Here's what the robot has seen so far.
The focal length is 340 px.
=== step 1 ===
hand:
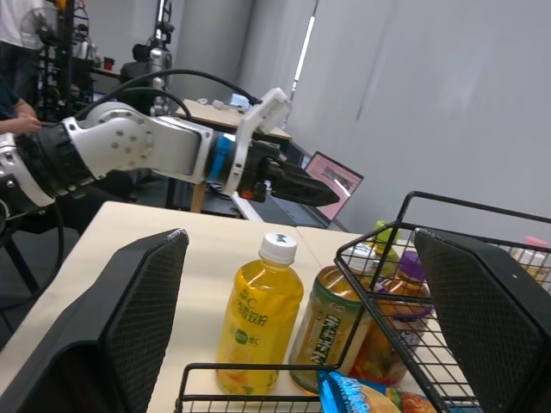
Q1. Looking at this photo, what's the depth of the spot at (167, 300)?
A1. 8 centimeters

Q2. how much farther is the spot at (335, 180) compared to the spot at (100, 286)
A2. 122 centimeters

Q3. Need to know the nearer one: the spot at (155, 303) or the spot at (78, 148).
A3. the spot at (155, 303)

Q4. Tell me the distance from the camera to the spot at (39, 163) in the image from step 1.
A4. 29 centimeters

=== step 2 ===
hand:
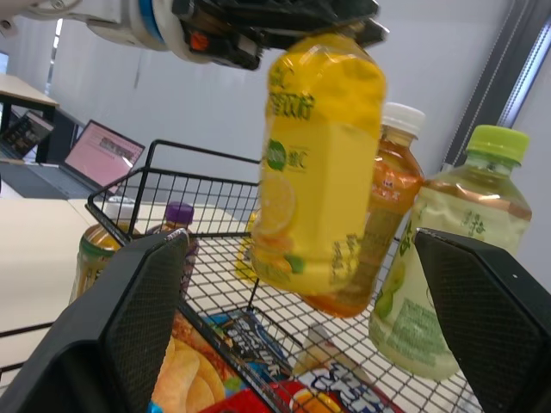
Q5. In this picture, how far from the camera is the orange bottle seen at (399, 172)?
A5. 21 centimeters

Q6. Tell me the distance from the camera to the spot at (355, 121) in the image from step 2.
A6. 16 centimeters

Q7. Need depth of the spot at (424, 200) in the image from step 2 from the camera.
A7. 21 centimeters

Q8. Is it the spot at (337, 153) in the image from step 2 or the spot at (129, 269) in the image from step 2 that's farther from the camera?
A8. the spot at (337, 153) in the image from step 2

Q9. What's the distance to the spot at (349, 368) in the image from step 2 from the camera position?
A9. 28 centimeters

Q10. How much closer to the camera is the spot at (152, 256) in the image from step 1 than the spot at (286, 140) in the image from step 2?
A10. 9 centimeters

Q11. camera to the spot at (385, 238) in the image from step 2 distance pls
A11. 22 centimeters

